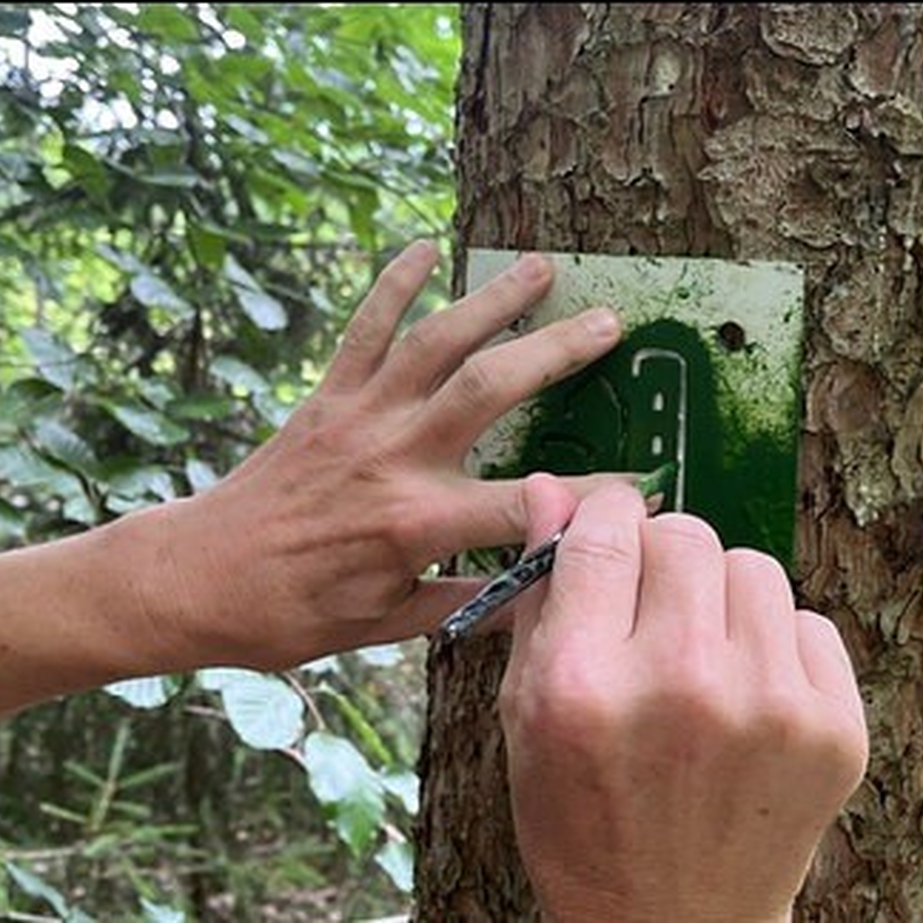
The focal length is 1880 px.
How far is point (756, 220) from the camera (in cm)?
60.3
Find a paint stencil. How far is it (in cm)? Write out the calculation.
Pixel: (670, 388)
Opposite edges: (468, 289), (796, 440)
Size in the image = sqrt((796 - 468)**2 + (440 - 289)**2) = 361 px
Real size ~ 11.8 cm
Distance from the camera = focal length * real size / size in the image = 1880 * 11.8 / 361 = 61.5 cm
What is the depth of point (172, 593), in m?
0.625
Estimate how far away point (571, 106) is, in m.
0.630
